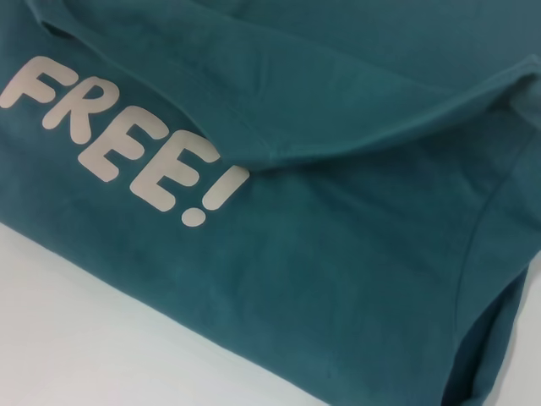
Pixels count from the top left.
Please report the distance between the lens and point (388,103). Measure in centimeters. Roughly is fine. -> Maybe 29 centimeters.
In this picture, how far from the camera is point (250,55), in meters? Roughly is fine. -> About 0.33 meters.
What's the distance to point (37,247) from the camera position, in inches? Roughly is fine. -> Point (37,247) sits about 12 inches away.
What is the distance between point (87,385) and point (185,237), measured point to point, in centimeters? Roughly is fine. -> Around 9 centimeters, point to point.
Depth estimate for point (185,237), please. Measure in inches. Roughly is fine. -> Depth: 11 inches.
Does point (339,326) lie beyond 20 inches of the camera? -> No.
